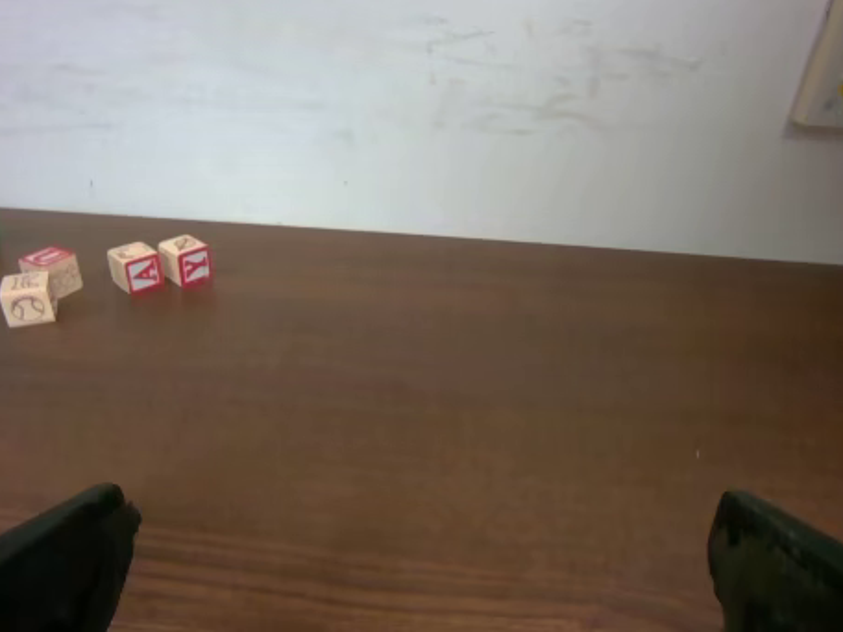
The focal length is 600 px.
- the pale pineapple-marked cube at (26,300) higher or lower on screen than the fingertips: Higher.
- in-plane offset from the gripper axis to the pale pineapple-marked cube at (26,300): Left by 28.6 cm, down by 11.0 cm.
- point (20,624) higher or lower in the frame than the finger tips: Lower.
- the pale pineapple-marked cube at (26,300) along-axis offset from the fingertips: 31.7 cm.
